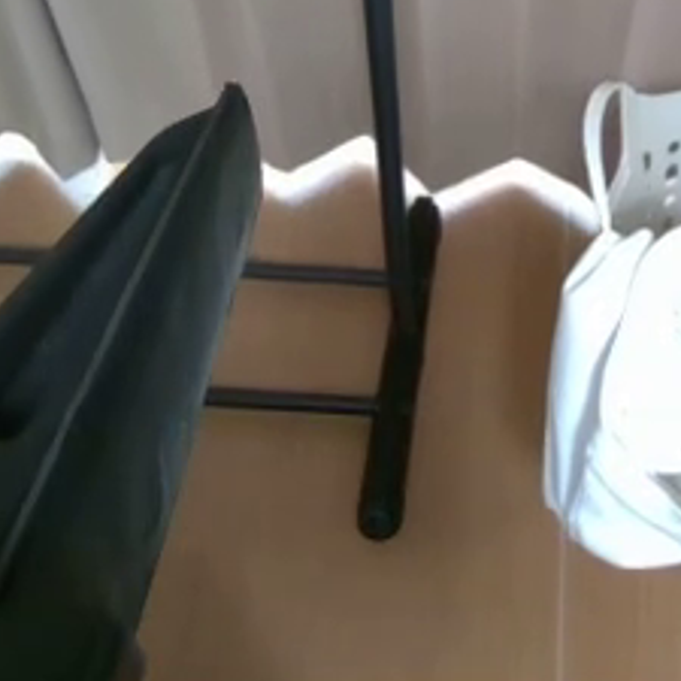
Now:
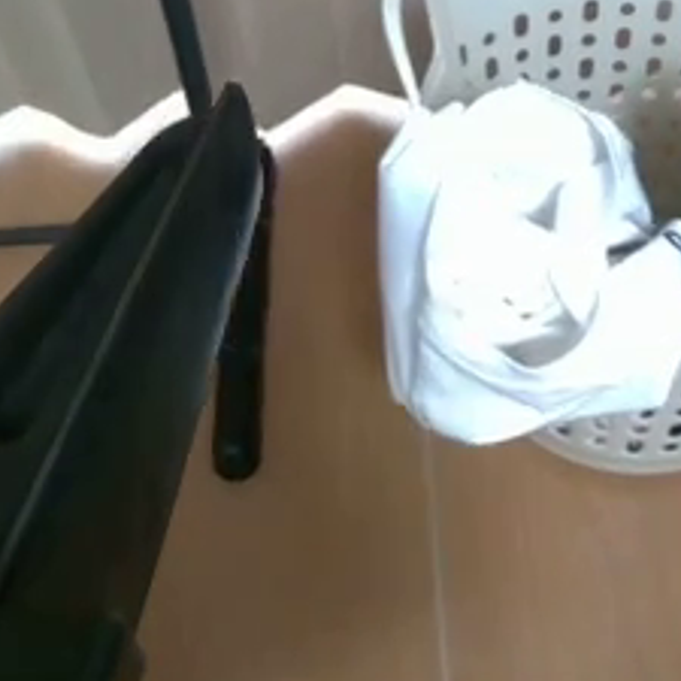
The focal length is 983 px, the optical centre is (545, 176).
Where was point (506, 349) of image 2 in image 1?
[666, 481]
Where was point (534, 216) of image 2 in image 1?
out of view
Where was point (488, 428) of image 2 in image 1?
[636, 556]
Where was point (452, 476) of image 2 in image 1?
[583, 568]
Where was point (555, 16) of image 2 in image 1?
out of view
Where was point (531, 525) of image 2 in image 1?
[656, 632]
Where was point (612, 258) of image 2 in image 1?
out of view
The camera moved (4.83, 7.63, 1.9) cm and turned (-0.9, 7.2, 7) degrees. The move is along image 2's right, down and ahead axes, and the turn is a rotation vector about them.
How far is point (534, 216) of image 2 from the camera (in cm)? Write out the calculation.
Same point in image 1: out of view, so can't triangulate
Depth by eye ≈ 67.9 cm
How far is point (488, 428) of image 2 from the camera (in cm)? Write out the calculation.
Same point in image 1: (636, 556)
Lens distortion: small
Without the rotation = (636, 556) rotated by (0.9, -7.2, -7) degrees = (556, 530)
Disparity in y = 530 − 428 = 102 px
Pixels from centre = 530 − 176 = 354 px
Depth = (focal length × move down − pixels from centre × move ahead) / disparity = (983 × 7.63 − 354 × 1.9) / 102 = (7500.29 − 672.6) / 102 = 6827.69 / 102 = 66.9 cm
